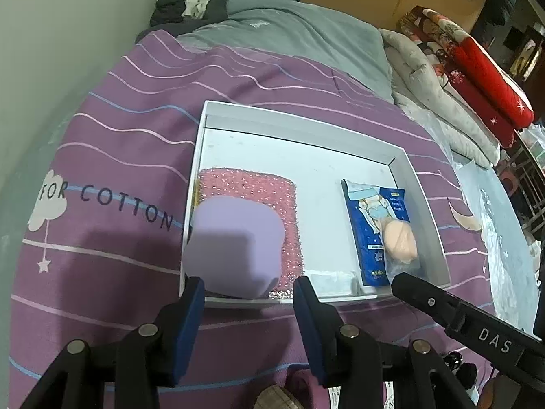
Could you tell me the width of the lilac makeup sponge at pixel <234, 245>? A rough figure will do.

0.06 m

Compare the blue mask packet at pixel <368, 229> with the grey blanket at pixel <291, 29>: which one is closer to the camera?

the blue mask packet

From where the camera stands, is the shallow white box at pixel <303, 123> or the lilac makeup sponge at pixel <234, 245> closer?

the lilac makeup sponge

